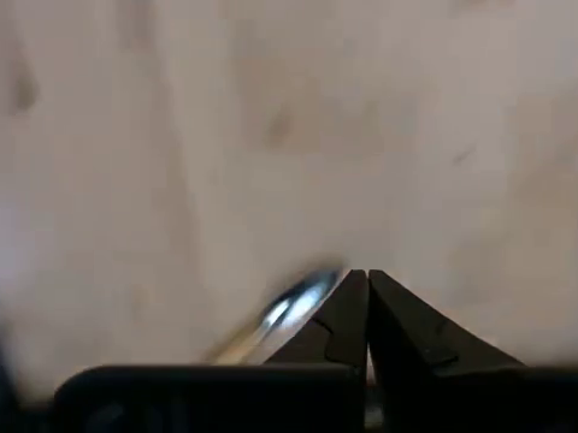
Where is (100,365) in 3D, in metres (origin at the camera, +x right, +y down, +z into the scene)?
(-0.161, 0.128, 0.349)

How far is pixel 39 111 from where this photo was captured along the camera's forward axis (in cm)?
28.7

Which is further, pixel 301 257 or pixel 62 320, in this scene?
pixel 62 320

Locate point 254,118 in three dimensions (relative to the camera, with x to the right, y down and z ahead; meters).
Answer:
(-0.023, -0.068, 0.274)

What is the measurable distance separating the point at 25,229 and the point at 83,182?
6.3 centimetres

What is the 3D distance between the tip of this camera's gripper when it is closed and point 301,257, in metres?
0.196

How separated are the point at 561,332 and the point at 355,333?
1.080 ft

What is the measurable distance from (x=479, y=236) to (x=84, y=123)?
0.985 ft

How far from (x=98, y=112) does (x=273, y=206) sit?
0.138m

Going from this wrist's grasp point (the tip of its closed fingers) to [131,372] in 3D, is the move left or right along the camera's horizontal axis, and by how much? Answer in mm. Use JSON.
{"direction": "left", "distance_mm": 35}

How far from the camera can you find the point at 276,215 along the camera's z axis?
0.294m

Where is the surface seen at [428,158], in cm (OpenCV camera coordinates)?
(10.0, -4.2, 27.1)

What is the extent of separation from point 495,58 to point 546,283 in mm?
179

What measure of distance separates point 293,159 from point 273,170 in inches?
0.64

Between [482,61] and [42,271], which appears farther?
[42,271]

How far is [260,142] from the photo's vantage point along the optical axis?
0.279 metres

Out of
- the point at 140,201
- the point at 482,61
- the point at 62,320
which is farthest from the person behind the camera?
the point at 62,320

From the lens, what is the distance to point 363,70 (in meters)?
0.258

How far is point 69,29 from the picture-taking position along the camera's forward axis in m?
0.268

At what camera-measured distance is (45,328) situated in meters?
0.343

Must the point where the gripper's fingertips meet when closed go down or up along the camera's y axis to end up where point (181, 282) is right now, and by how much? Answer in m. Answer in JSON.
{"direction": "down", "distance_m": 0.033}

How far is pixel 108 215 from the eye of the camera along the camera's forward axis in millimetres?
307

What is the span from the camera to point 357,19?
0.816 feet

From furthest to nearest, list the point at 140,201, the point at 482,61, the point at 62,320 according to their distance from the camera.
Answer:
the point at 62,320
the point at 140,201
the point at 482,61

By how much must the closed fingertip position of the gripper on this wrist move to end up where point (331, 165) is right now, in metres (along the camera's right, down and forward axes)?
(0.010, -0.056, 0.171)

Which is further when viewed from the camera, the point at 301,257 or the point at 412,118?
the point at 301,257

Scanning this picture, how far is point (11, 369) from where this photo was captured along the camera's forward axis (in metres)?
0.359
